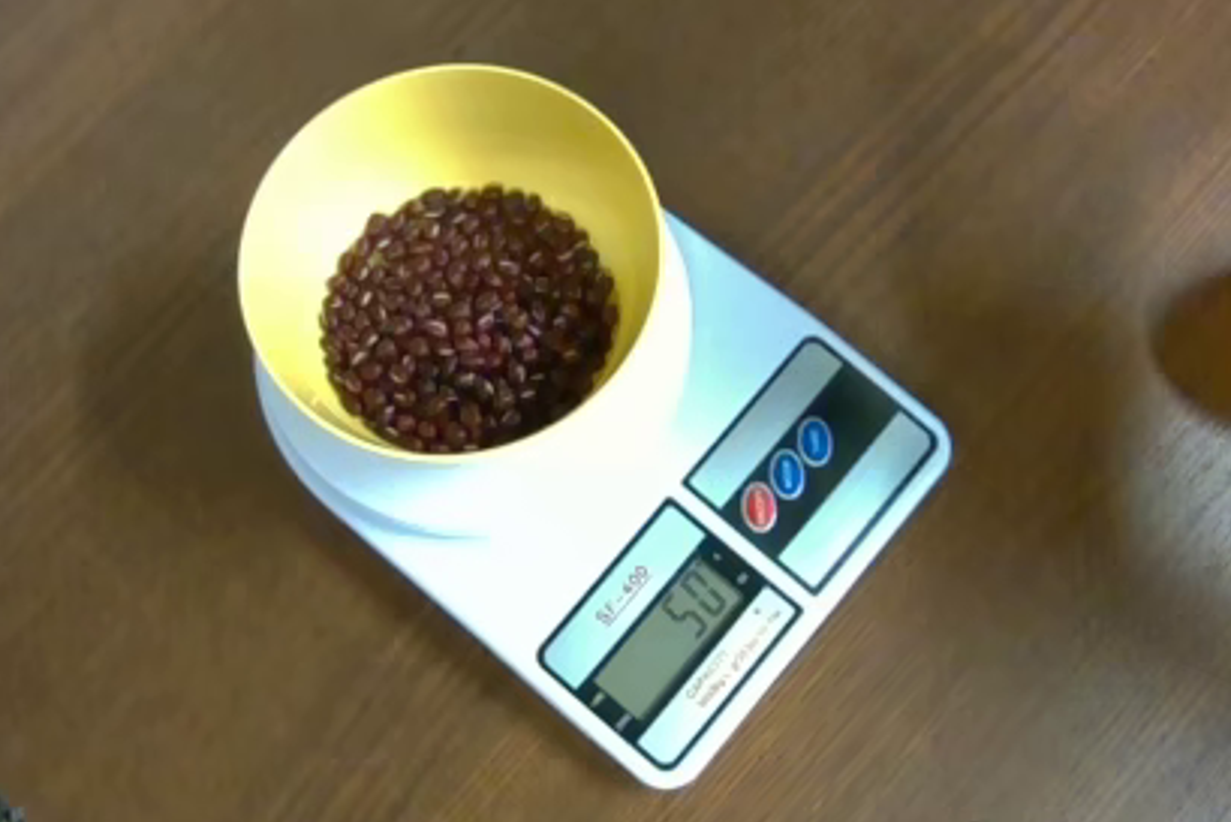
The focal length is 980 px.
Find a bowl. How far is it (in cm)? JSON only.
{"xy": [462, 124], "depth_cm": 29.8}
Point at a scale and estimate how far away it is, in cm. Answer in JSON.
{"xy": [648, 603], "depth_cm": 30.9}
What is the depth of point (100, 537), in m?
0.351
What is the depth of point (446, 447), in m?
0.300
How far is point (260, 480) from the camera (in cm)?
35.1
